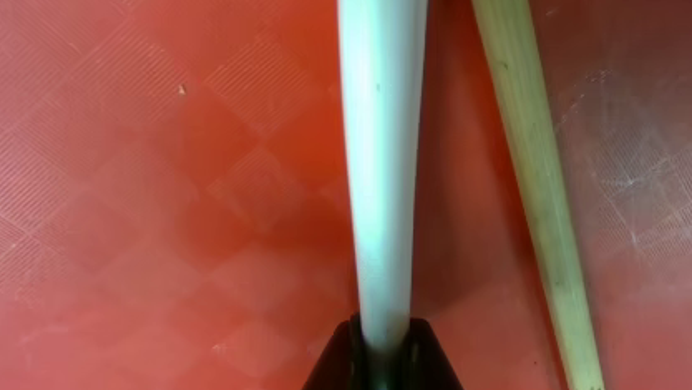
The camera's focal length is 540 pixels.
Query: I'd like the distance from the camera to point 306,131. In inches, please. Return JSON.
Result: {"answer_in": 3.2}
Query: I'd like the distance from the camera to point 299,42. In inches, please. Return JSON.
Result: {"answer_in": 2.9}
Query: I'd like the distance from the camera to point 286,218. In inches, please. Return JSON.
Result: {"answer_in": 3.5}
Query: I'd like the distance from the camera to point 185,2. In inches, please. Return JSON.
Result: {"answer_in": 2.8}
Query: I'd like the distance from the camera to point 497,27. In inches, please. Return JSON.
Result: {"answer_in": 2.9}
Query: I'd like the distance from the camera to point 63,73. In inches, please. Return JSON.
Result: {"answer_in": 2.9}
